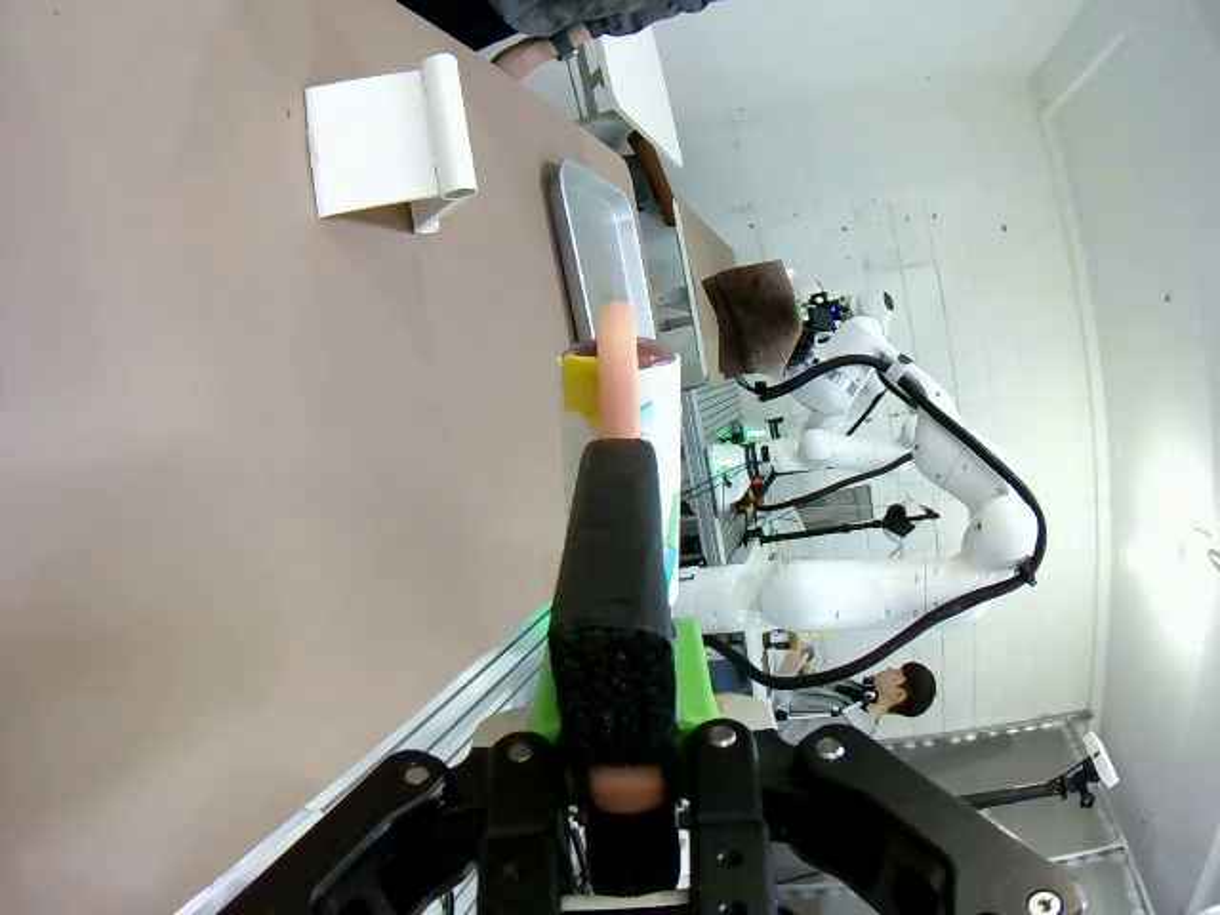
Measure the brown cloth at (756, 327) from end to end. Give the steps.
Actual size: about 14.1 cm
Edges: (745, 267), (765, 372)
Apparent size = sqrt((765 - 745)^2 + (372 - 267)^2) = 107 px
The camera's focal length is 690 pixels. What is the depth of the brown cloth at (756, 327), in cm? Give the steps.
Depth = focal length * actual size / apparent size = 690 * 14.1 / 107 = 90.9 cm
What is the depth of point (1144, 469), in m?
2.690
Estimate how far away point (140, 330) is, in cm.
27.9
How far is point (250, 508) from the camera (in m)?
0.345
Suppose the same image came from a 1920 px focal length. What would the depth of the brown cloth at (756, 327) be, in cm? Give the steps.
Depth = focal length * actual size / apparent size = 1920 * 14.1 / 107 = 253.0 cm
